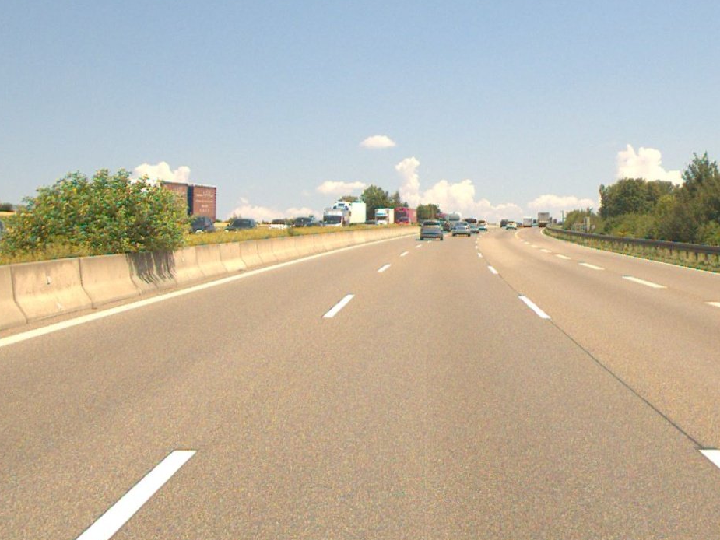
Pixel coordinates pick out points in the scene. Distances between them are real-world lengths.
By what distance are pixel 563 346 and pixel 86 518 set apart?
9.78m

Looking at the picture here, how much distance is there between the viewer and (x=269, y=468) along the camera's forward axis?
796 centimetres

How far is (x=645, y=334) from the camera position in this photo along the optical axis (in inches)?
685

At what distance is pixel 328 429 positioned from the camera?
30.7 feet

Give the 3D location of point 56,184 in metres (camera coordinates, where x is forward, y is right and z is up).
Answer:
(25.68, -6.08, 1.66)

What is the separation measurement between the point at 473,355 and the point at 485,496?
7.33 m

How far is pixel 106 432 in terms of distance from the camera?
9.25 meters

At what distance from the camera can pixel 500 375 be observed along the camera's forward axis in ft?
41.5

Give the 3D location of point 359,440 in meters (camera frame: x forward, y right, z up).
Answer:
(8.91, 0.00, -1.14)

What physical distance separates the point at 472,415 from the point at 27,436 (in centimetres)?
335

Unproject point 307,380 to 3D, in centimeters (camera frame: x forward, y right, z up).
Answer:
(1223, -50, -101)

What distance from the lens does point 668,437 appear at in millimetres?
9006

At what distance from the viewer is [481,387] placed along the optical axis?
11675 mm

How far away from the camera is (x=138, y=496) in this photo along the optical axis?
714 cm

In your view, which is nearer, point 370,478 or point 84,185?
point 370,478

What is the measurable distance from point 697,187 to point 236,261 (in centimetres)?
3711

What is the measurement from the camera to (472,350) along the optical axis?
1508 centimetres

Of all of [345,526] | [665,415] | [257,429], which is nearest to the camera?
[345,526]

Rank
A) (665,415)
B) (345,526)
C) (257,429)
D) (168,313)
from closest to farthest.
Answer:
(345,526) < (257,429) < (665,415) < (168,313)

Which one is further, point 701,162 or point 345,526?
point 701,162

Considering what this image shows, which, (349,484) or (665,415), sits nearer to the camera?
(349,484)

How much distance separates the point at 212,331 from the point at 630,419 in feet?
28.7

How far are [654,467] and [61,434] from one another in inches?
164
